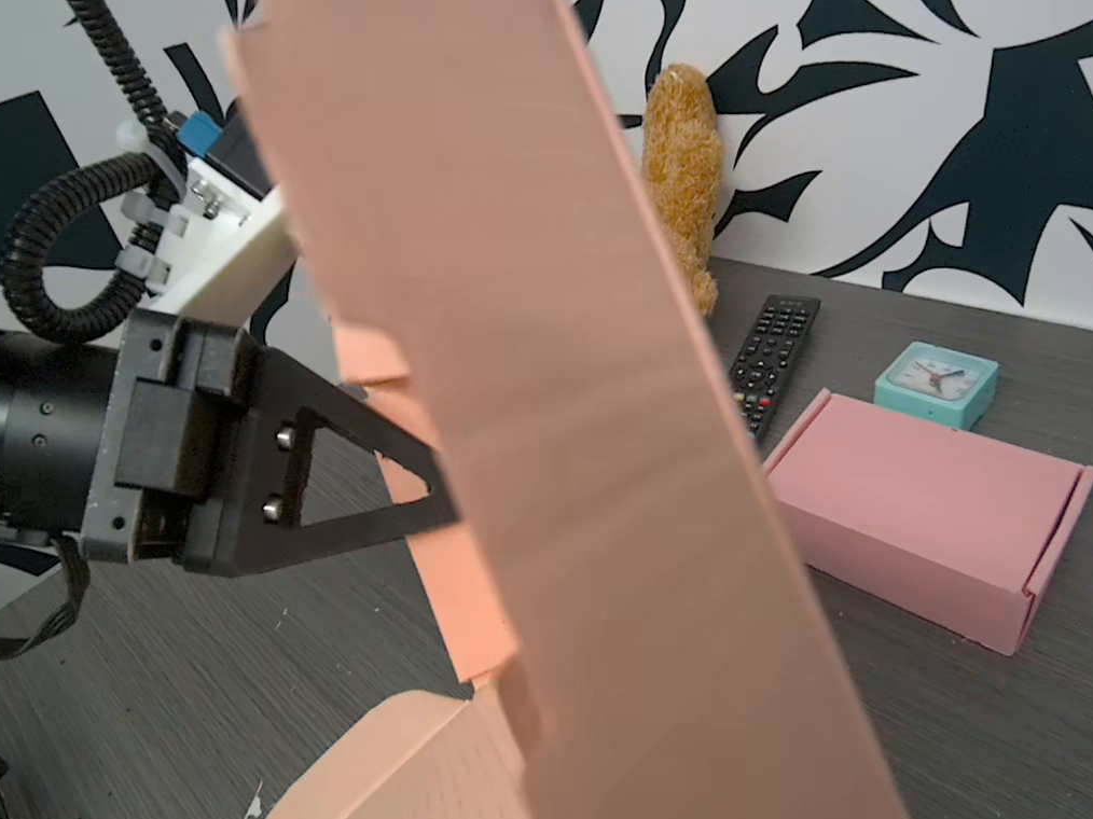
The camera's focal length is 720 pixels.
Determine whether the pink box is narrower than 200 mm. Answer yes or no.

yes

